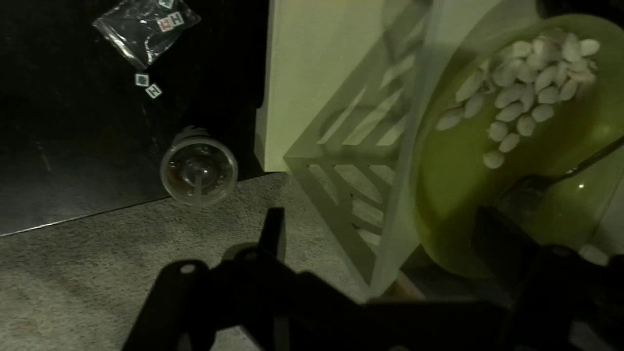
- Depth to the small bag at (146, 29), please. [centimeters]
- From where the picture was taken, the small bag at (146, 29) is about 51 cm away.
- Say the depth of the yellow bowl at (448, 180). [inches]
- From the viewpoint of this photo, the yellow bowl at (448, 180) is 10 in away.
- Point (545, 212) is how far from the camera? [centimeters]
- The depth of point (545, 212) is 28 cm.
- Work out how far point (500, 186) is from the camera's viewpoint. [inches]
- The camera sees point (500, 186) at a depth of 11 in.
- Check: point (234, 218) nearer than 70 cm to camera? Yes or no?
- No.
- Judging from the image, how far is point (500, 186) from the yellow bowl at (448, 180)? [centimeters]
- distance from point (500, 186) to the yellow bowl at (448, 180) is roughly 5 cm
